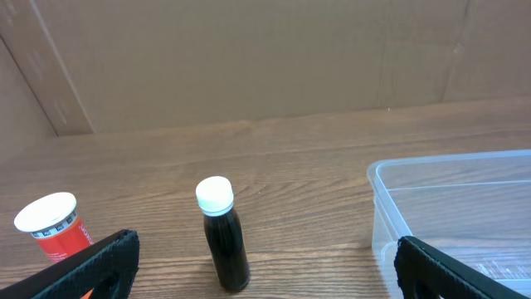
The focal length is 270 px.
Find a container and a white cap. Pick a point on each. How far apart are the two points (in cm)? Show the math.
Container: at (452, 199), depth ~ 26.7 cm
White cap: at (214, 194), depth ~ 21.2 cm
Gap in the image plane ~ 22.8 cm
Depth gap = 26.7 - 21.2 = 5.5 cm
Total distance = sqrt(gap in the image plane**2 + depth gap**2) = sqrt(22.8**2 + 5.5**2) = 23.5 cm
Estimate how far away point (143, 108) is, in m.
0.60
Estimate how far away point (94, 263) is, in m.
0.07
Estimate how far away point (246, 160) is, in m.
0.47
